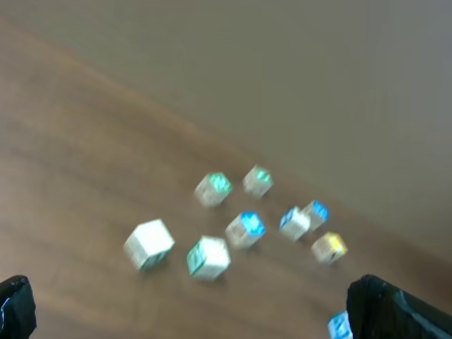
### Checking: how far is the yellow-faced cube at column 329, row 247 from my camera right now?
48.8 cm or so.

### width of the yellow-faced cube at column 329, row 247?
About 4.8 cm, judging by the image.

